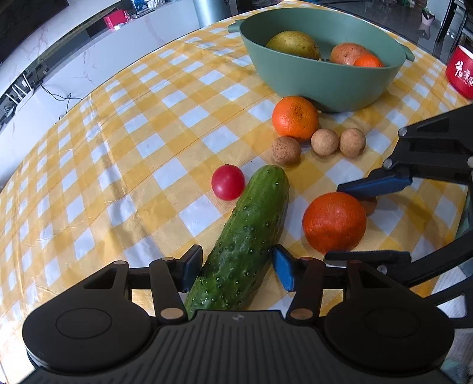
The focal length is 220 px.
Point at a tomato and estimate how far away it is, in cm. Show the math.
Location: (228, 182)
Opposite edges: (222, 165), (234, 199)
Span in the image = sqrt((234 - 222)**2 + (199 - 165)**2) = 36 px
Real span ~ 3.0 cm
Depth = focal length * real span / span in the image = 220 * 3.0 / 36 = 18.3 cm
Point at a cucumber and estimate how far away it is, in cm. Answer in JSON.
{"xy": [242, 251], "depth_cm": 13.3}
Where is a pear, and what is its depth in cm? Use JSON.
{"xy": [293, 44], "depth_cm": 20.9}
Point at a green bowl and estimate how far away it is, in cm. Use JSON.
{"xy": [325, 80], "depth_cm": 16.1}
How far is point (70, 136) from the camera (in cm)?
28.6
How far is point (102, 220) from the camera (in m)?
0.200
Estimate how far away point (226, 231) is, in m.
0.146
